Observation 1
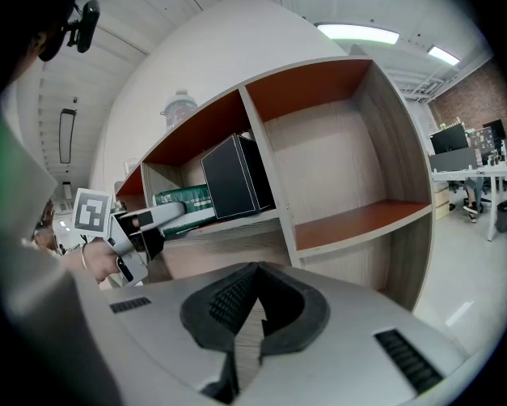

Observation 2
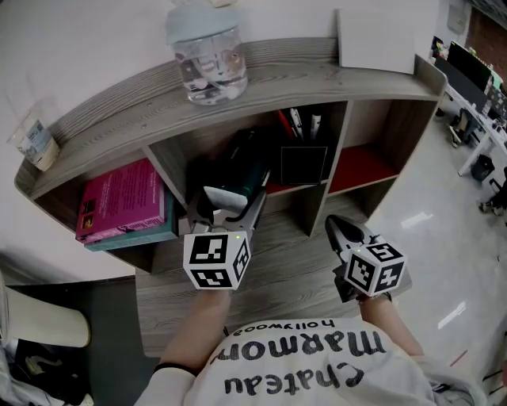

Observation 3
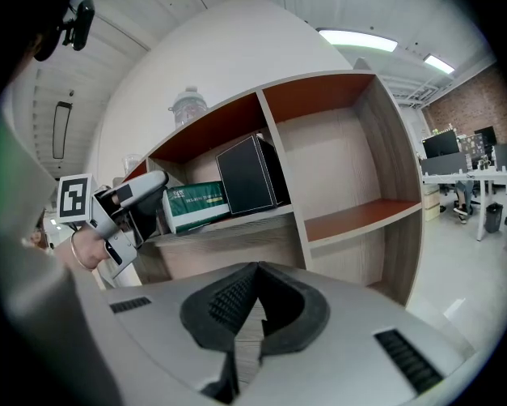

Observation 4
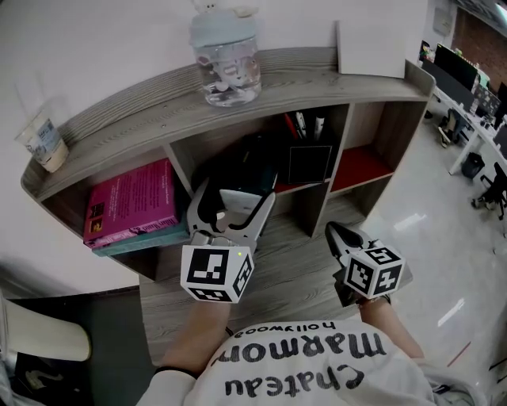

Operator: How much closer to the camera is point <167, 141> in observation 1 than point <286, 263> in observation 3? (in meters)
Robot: 0.090 m
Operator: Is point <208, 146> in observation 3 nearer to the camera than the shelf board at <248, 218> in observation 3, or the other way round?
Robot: the shelf board at <248, 218> in observation 3
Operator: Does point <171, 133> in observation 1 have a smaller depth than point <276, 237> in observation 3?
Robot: yes
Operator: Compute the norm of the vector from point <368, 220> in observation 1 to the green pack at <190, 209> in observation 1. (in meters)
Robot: 0.305 m
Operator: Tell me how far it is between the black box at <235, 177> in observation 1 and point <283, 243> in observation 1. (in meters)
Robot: 0.211 m
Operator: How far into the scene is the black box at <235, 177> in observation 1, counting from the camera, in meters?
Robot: 0.167 m
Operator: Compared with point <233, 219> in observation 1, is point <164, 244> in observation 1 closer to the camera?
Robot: no
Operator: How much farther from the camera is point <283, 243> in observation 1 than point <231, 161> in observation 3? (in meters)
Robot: 0.097 m
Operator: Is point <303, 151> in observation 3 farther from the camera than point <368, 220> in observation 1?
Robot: yes
